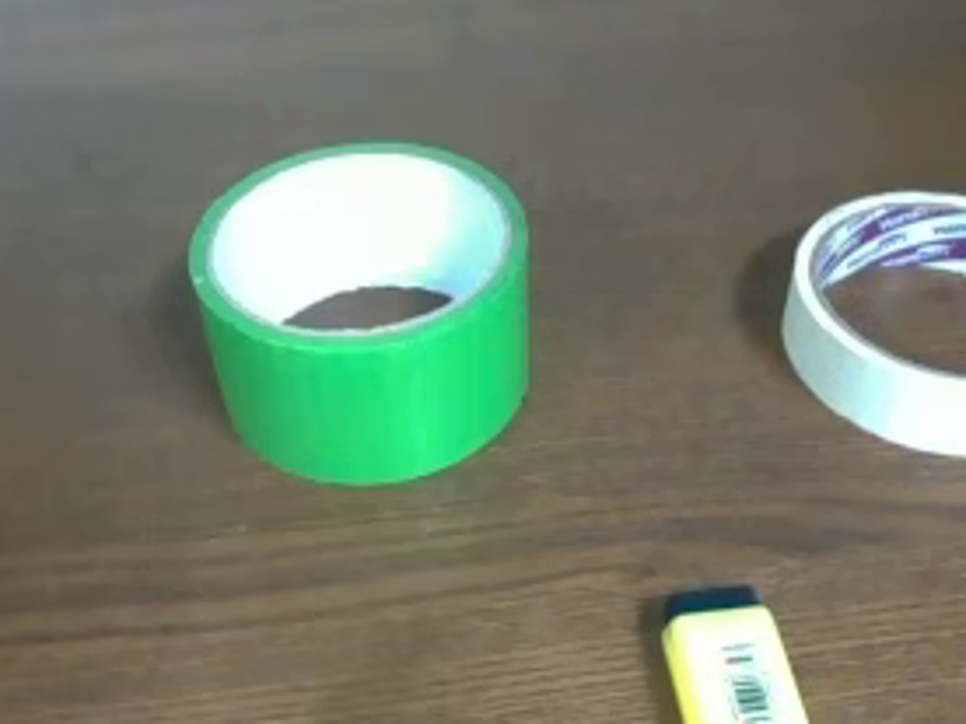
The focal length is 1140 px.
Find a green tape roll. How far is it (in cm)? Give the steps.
Location: (365, 407)
Edge pixels: (204, 314), (526, 314)
Apparent size = 526 - 204 = 322 px
True size ~ 8.2 cm
Depth = focal length * true size / apparent size = 1140 * 8.2 / 322 = 29.0 cm
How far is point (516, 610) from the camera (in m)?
0.28
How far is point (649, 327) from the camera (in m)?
0.35
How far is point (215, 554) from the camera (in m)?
0.29
